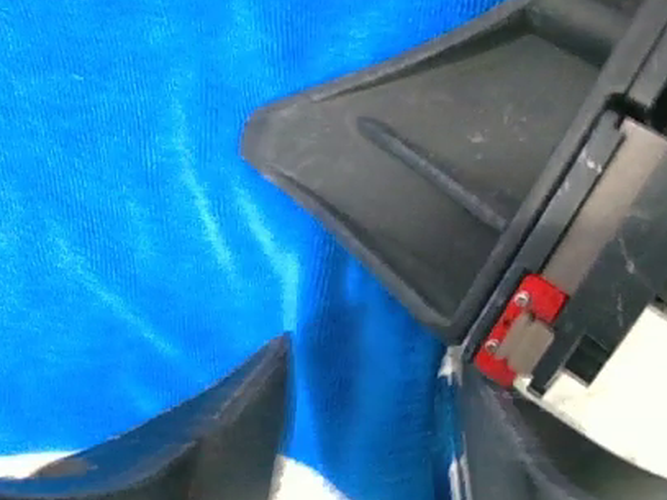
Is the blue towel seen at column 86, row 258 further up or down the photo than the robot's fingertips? up
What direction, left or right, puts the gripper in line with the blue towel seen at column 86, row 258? left
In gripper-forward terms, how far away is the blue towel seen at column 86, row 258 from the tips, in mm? 42
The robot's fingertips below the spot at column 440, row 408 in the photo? no
